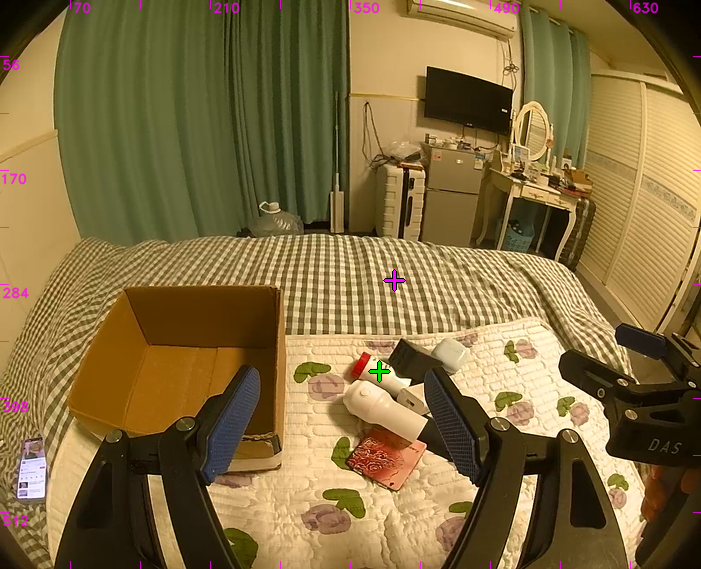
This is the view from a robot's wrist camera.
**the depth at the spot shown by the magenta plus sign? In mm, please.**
About 471 mm.

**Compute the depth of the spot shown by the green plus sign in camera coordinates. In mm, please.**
About 334 mm.

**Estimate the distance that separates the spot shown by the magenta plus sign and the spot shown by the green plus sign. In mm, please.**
About 192 mm.

